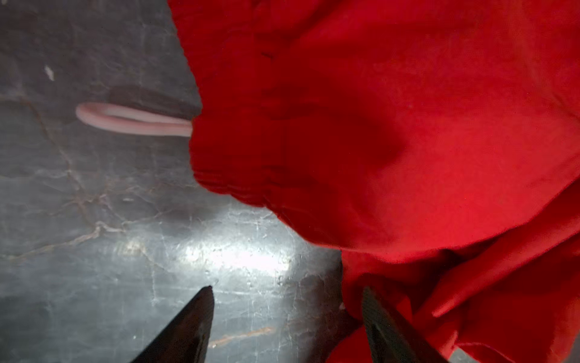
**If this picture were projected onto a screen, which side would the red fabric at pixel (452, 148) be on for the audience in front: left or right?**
right

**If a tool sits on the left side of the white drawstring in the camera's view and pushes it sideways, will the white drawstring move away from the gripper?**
no

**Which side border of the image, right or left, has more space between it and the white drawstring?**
right

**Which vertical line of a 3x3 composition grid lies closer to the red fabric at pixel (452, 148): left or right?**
right

